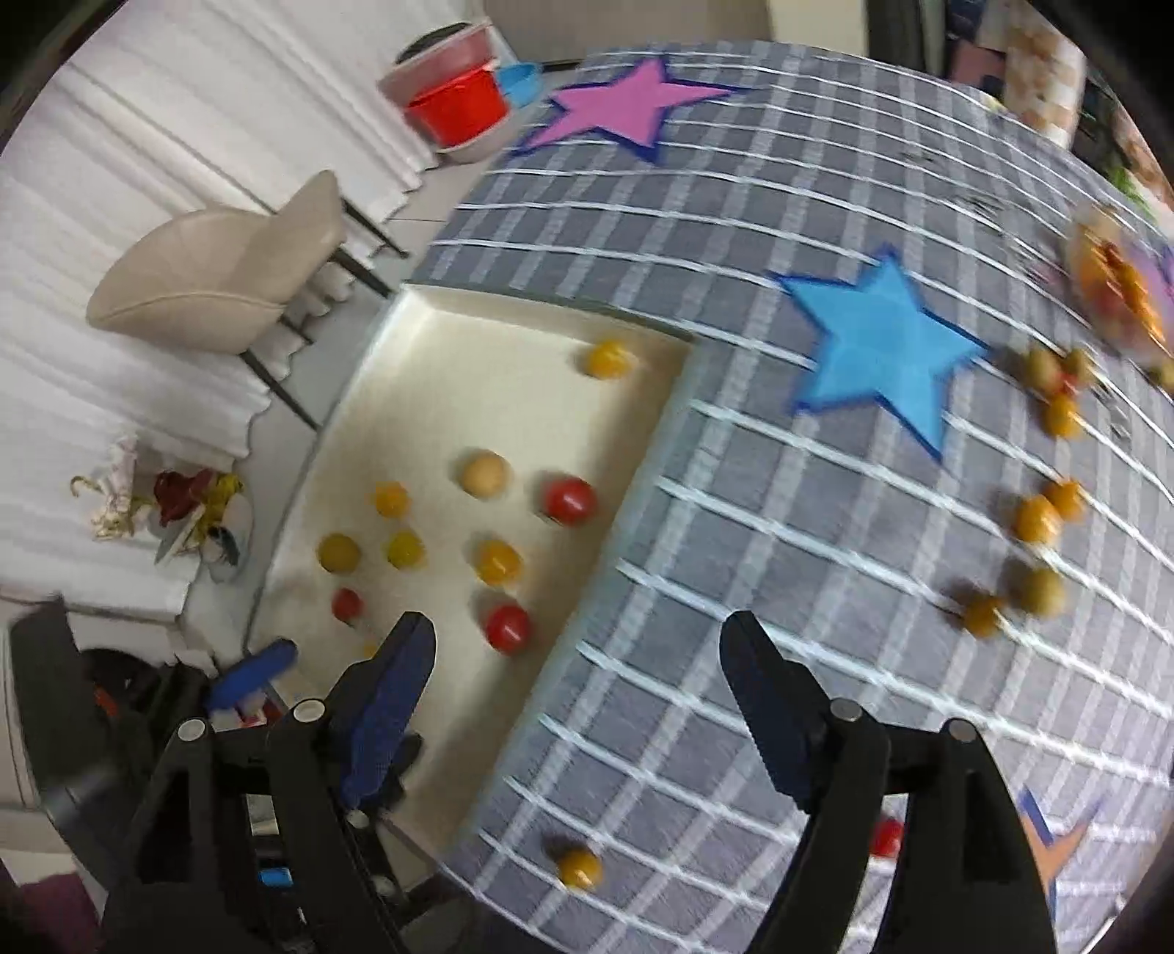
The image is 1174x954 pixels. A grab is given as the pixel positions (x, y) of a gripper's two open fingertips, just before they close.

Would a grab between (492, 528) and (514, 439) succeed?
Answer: Yes

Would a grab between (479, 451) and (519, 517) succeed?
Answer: Yes

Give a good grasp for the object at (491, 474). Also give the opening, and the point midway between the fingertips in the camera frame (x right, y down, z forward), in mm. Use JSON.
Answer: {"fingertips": [[478, 450], [525, 516]], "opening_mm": 48, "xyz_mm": [-39, -10, 232]}

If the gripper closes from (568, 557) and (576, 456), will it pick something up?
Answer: Yes

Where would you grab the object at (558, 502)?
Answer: [[550, 545], [600, 465]]

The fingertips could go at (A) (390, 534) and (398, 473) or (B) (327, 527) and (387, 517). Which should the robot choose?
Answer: A

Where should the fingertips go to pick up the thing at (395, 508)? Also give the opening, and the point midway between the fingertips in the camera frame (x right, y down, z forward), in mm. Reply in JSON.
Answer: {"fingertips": [[386, 536], [407, 470]], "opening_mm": 41, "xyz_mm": [-106, 1, 252]}

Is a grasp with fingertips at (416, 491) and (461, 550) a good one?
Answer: No

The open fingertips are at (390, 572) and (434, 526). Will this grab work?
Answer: Yes

